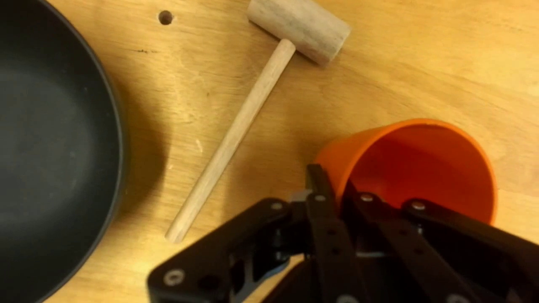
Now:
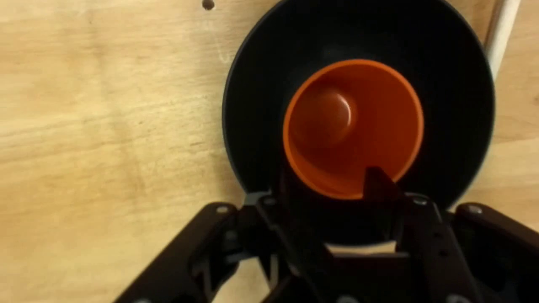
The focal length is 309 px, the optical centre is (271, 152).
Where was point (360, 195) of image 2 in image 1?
moved
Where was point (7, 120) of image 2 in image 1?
out of view
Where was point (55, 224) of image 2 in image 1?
out of view
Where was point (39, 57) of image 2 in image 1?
out of view
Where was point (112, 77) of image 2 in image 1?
out of view
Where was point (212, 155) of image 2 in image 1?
out of view
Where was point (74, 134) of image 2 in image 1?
out of view
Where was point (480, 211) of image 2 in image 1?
on the gripper
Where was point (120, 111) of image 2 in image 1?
out of view
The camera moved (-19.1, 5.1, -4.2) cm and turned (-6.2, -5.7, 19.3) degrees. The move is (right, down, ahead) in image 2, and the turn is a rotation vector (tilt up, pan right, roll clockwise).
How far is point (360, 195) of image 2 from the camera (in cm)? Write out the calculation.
Match in image 1: it moved, so can't triangulate
Depth by eye: about 18.0 cm
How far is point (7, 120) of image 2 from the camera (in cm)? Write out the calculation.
Match in image 1: out of view, so can't triangulate
Depth by eye: about 25.4 cm
